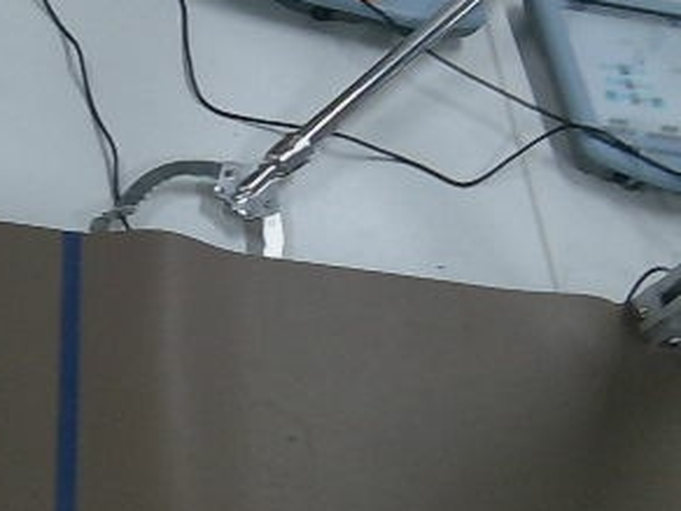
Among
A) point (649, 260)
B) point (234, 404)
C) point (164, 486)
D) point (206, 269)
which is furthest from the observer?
point (649, 260)

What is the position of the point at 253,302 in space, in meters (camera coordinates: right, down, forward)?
(-0.048, 0.026, 0.601)

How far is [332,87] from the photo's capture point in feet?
2.93

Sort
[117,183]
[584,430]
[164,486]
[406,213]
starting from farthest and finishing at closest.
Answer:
[406,213]
[117,183]
[584,430]
[164,486]

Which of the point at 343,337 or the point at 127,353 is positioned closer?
the point at 127,353

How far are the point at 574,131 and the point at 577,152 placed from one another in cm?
1.8

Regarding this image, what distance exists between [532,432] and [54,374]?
277 mm

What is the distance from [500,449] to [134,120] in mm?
359

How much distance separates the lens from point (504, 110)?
0.96m

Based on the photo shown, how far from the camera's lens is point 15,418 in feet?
1.65

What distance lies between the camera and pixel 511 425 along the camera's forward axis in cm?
63.0

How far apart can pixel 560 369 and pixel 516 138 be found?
0.33 m

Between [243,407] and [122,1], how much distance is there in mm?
422

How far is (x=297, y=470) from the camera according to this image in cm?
55.4

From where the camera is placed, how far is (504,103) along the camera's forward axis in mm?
970

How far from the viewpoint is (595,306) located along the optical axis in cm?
70.9

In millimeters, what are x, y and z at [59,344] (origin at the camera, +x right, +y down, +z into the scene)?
(-142, 45, 537)

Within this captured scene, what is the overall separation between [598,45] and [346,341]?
0.52 metres

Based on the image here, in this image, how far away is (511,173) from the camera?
3.024 ft

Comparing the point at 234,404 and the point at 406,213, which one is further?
the point at 406,213

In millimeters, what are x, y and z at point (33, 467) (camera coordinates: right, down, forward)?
(-144, 100, 494)

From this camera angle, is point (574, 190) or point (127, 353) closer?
point (127, 353)

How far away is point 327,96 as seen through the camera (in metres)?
0.88
